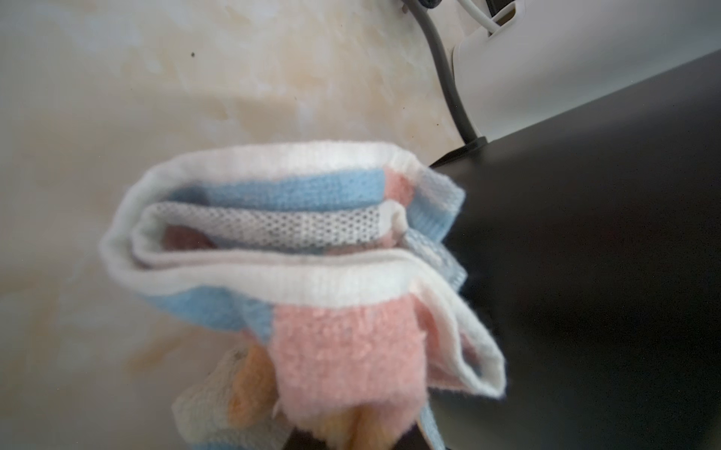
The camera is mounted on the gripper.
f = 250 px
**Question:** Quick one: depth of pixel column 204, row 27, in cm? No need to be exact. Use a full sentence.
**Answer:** Seen from the camera, pixel column 204, row 27 lies at a depth of 11 cm.

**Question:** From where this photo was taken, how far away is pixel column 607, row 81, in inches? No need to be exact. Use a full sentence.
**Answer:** The z-distance from the camera to pixel column 607, row 81 is 7 in.

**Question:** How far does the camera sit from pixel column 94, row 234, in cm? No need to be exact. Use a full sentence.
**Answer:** Measured from the camera, pixel column 94, row 234 is 8 cm away.

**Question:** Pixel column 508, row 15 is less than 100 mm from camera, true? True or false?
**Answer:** false

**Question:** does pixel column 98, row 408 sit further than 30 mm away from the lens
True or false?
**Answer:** true

